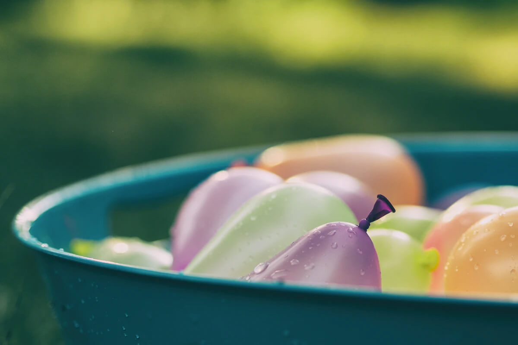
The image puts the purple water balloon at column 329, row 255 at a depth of 14.0 inches.
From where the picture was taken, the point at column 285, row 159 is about 24.2 inches away.
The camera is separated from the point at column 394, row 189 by 23.7 inches.
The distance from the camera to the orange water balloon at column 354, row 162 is 24.0 inches.
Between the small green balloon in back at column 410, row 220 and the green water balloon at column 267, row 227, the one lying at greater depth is the small green balloon in back.
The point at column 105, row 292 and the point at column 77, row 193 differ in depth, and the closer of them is the point at column 105, row 292.
